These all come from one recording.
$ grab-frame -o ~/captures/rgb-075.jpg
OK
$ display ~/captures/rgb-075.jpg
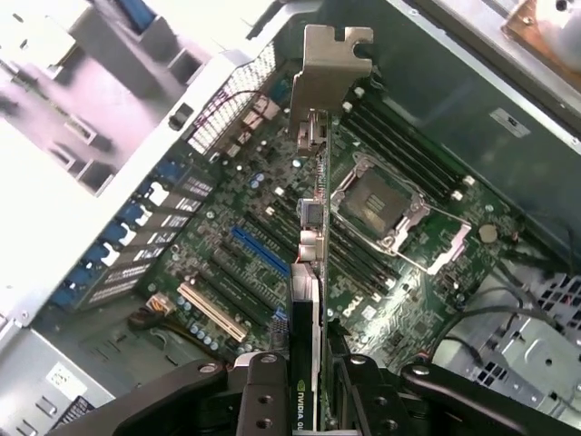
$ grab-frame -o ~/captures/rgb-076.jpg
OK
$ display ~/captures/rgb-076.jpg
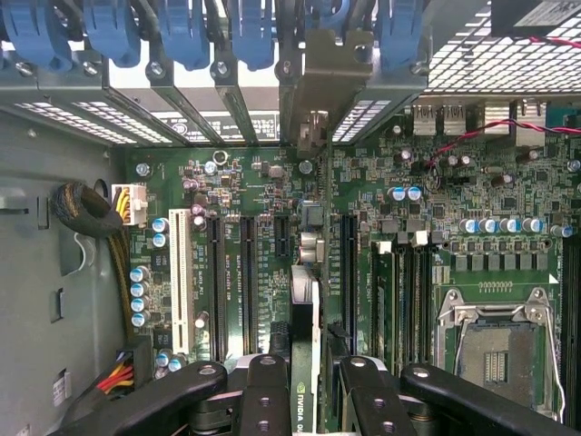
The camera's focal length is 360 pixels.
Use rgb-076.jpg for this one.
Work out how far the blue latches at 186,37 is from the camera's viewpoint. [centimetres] 9.9 cm
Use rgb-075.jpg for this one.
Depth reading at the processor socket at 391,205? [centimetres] 38.0 cm
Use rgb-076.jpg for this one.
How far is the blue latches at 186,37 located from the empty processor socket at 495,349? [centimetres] 24.5 cm
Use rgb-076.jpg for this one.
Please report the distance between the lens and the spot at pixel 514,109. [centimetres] 19.5 cm
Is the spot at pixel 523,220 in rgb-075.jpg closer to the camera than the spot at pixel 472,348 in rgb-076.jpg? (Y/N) N
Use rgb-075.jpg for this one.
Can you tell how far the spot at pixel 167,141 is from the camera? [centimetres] 23.7 cm
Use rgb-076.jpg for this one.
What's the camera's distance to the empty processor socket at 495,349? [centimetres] 22.7 cm
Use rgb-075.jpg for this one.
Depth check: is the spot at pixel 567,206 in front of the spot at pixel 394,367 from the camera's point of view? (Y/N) Y
